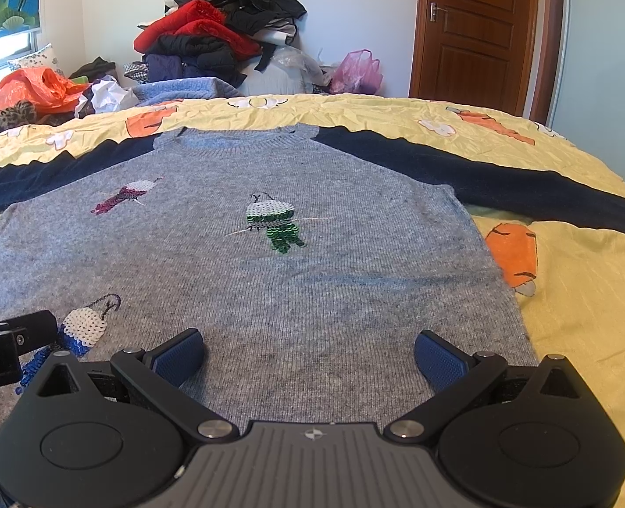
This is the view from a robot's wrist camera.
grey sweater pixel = (273, 280)
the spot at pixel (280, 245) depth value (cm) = 20.2
